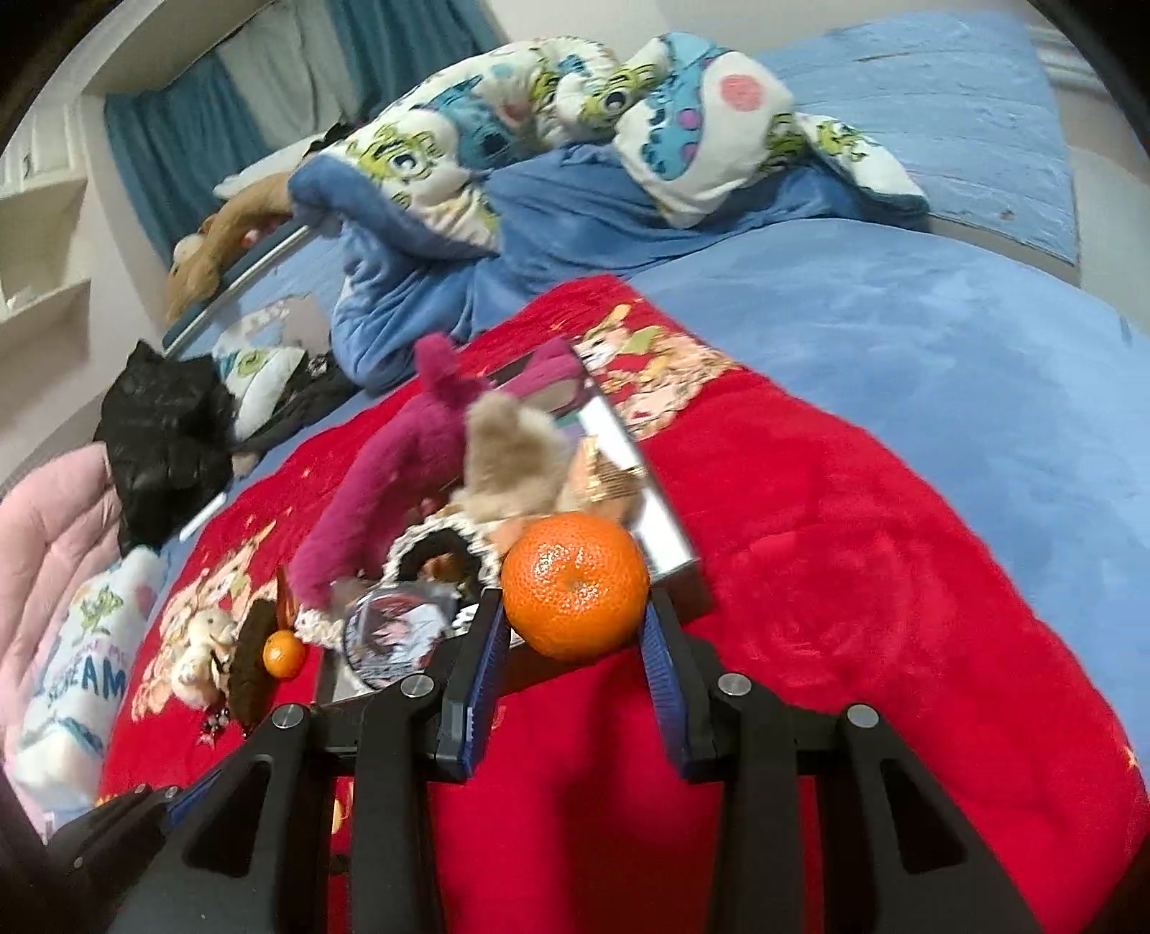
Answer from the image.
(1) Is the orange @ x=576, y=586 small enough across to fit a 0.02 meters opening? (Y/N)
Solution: N.
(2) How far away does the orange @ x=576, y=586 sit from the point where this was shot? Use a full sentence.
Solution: The range from the camera to the orange @ x=576, y=586 is 4.1 inches.
